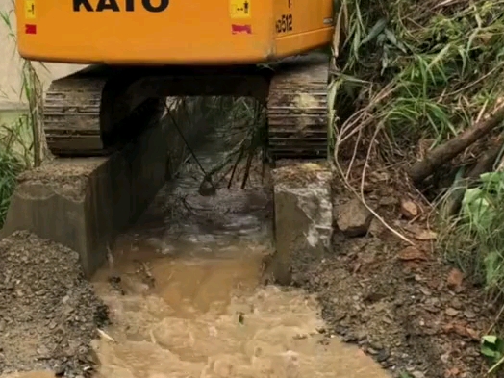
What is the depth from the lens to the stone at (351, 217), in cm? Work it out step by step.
Opposite edges: (353, 196), (353, 237)
True span across the view: about 22.8 cm
Apparent span = 237 - 196 = 41 px
Focal length: about 930 px
Depth = focal length * true span / apparent span = 930 * 22.8 / 41 = 517.2 cm
